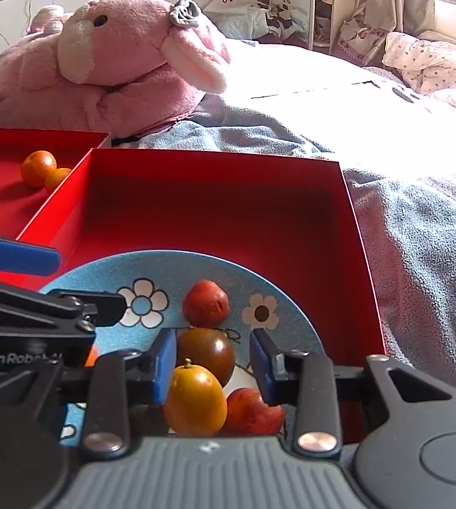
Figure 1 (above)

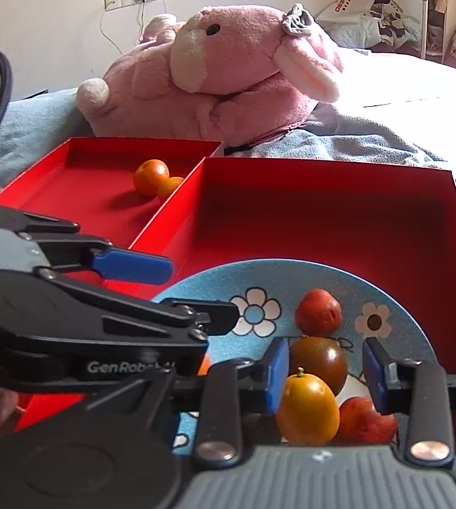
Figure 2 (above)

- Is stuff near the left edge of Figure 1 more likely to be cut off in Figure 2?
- no
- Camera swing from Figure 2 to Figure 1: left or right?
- right
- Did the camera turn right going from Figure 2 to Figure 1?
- yes
